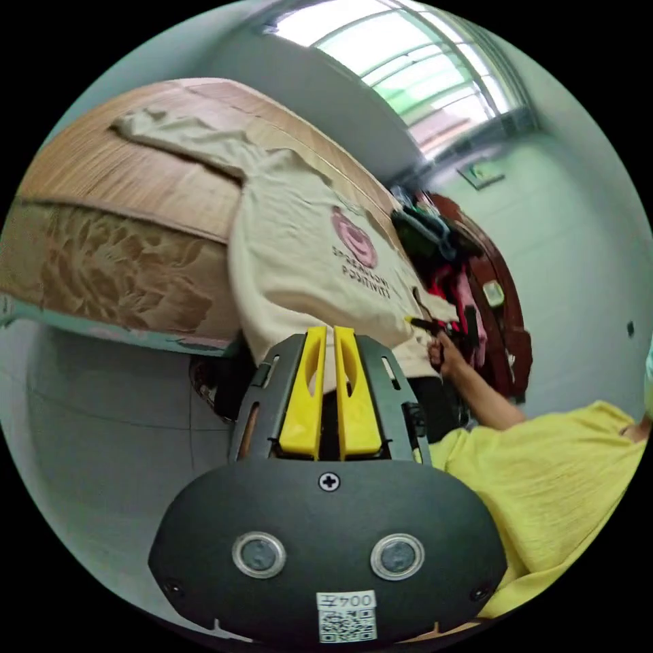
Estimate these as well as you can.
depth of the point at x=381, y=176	1.914 m
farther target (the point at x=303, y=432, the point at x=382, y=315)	the point at x=382, y=315
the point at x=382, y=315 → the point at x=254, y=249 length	0.347 m
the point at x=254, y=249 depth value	0.265 m
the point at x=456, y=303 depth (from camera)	0.986 m
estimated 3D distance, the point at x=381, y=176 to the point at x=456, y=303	2.043 m
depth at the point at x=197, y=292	0.235 m
